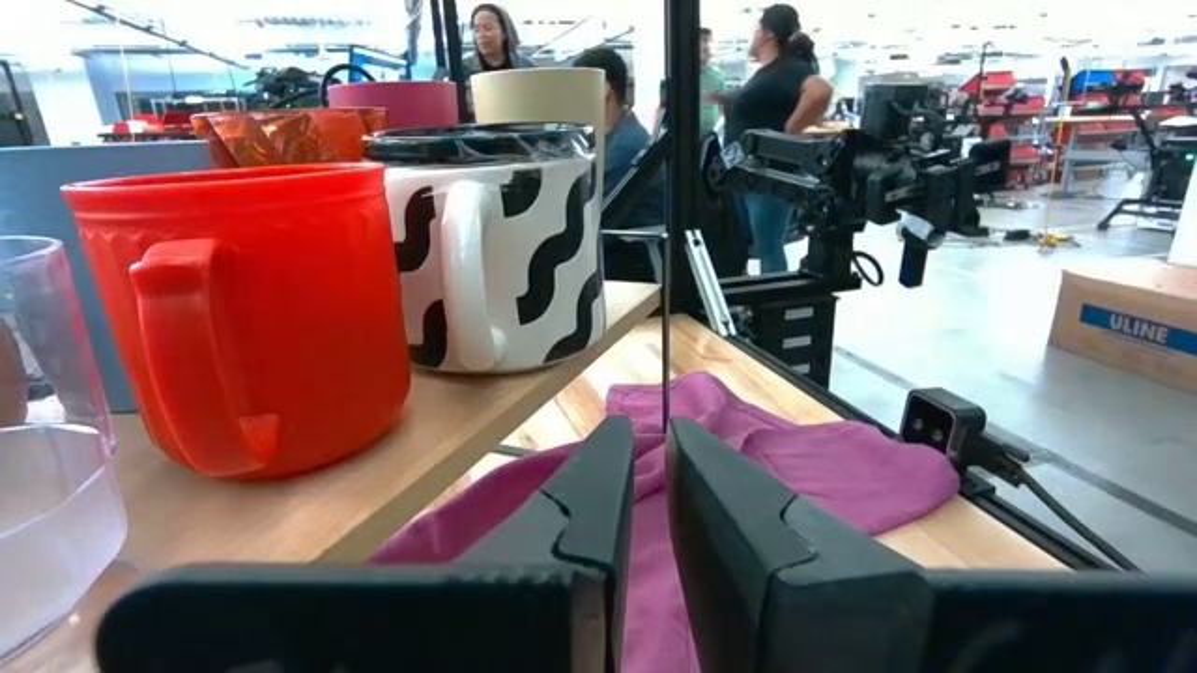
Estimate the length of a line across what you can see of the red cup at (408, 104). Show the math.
True size ≈ 7.1 cm
Opposite edges: (330, 104), (455, 104)
Size in the image = 455 − 330 = 125 px
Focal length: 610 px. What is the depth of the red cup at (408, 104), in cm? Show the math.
Distance from the camera = focal length × true size ÷ size in the image = 610 × 7.1 ÷ 125 = 34.6 cm
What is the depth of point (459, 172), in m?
0.221
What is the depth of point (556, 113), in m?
0.317
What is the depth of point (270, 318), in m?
0.161
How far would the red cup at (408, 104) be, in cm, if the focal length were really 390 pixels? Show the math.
Distance from the camera = focal length × true size ÷ size in the image = 390 × 7.1 ÷ 125 = 22.2 cm
